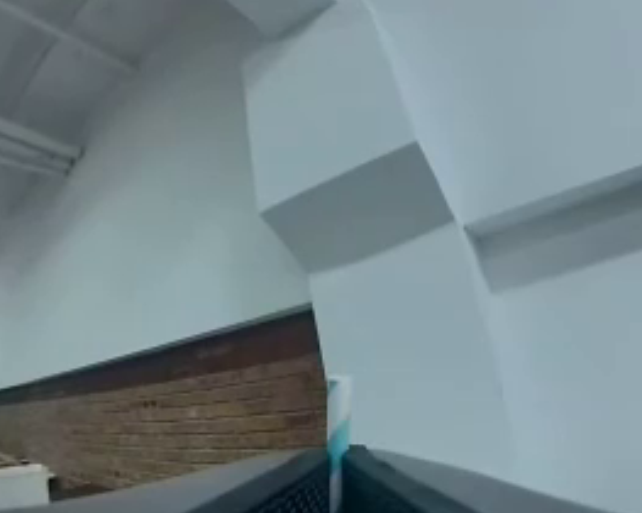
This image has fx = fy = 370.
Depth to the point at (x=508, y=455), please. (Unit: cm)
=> 61.3 centimetres
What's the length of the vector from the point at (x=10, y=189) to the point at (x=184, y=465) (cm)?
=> 295.6 centimetres
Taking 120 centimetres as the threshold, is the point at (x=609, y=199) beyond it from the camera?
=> No
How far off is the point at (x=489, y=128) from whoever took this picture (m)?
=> 0.777 metres
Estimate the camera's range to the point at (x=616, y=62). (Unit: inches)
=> 25.0 inches
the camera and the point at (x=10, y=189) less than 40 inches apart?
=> No
